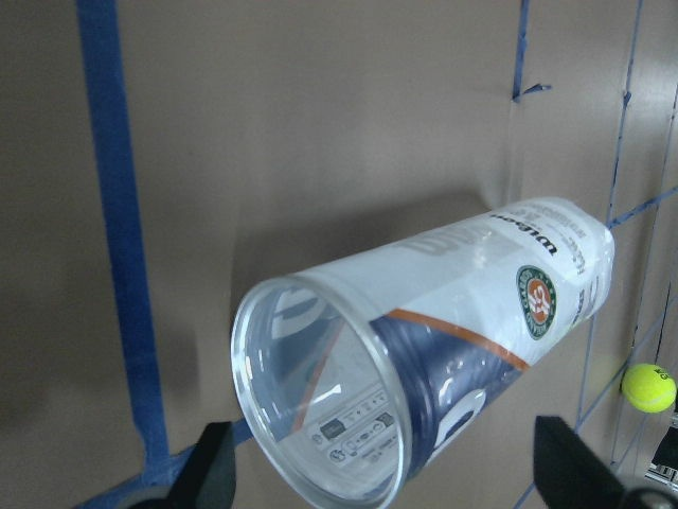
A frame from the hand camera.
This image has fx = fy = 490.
1. how much do we shift the wrist sideways to center the fingers on the tennis ball bucket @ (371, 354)
Give it in millimeters. Answer in a sentence.
Laterally, the tennis ball bucket lies away from the gripper tips by 5mm left.
2. For this image, determine the depth of the tennis ball bucket. Give it in millimeters. Answer in a sentence.
In camera coordinates, the tennis ball bucket has a depth of 129mm.
